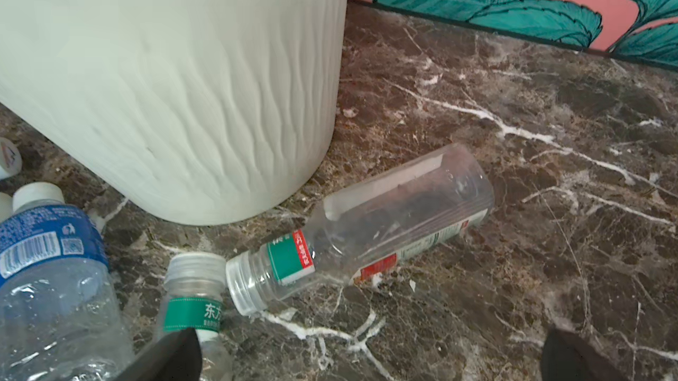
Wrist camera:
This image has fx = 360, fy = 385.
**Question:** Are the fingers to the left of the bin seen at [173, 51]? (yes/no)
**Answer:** no

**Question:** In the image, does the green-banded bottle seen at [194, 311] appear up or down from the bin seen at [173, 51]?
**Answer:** down

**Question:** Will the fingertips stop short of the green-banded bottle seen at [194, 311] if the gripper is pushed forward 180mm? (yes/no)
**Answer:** no

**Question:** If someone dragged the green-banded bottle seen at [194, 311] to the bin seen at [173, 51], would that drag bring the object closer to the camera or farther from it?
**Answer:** closer

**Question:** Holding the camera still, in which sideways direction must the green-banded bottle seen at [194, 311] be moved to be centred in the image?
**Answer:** right

